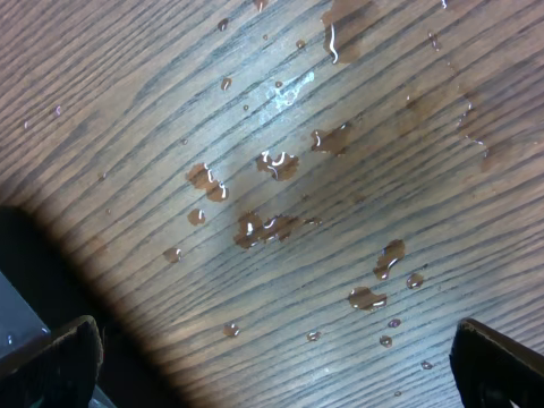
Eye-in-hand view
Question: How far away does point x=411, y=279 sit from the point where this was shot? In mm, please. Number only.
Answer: 192

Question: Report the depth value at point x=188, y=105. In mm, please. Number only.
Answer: 184

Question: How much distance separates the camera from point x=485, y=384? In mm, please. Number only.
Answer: 81

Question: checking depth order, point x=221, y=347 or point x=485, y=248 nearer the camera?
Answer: point x=485, y=248

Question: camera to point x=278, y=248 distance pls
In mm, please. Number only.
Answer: 196

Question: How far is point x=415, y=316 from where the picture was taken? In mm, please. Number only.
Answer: 196

